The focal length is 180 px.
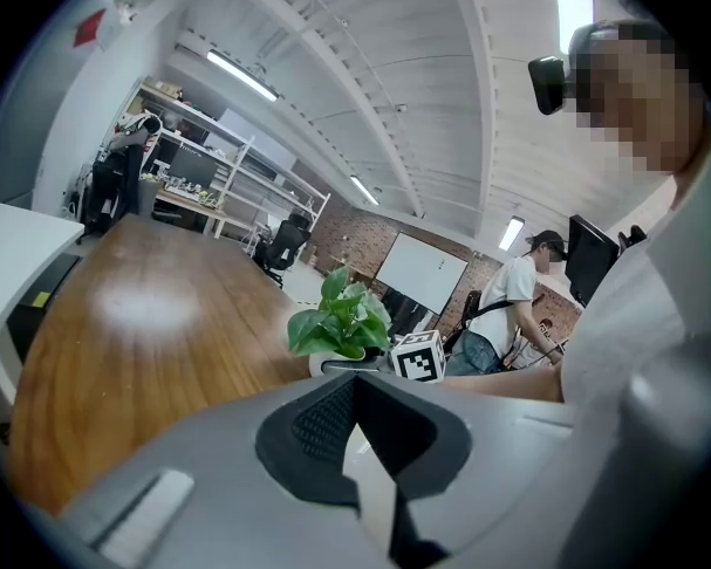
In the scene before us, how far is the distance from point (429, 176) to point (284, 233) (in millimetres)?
2621

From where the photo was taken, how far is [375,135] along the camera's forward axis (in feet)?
6.859

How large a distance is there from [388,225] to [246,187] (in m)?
3.555

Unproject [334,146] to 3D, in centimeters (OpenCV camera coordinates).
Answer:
(-43.1, -290.2, 319.6)

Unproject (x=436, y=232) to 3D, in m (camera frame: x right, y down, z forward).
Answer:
(1.899, -1.225, 3.914)

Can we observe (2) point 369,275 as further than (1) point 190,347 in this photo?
Yes

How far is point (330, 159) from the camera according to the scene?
3.369m

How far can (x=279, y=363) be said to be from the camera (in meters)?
0.300

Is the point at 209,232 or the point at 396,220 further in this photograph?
the point at 396,220

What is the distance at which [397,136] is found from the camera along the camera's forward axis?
215.3 centimetres

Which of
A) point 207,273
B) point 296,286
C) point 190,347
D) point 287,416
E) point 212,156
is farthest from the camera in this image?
point 296,286

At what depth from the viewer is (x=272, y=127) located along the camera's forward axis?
246.5 centimetres

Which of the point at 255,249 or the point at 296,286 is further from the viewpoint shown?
the point at 296,286

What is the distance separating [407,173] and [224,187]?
10.179ft

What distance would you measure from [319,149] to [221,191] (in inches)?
83.15

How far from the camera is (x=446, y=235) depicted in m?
3.809

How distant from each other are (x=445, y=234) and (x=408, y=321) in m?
2.209

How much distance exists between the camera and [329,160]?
3488 mm

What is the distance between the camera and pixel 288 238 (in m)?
2.328

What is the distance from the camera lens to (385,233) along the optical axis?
447.8 cm

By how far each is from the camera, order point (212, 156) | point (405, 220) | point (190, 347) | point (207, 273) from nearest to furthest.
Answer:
point (190, 347), point (207, 273), point (212, 156), point (405, 220)

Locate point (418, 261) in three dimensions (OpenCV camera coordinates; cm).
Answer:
(96.2, -34.8, 262.5)

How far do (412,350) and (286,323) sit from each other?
33.4 cm
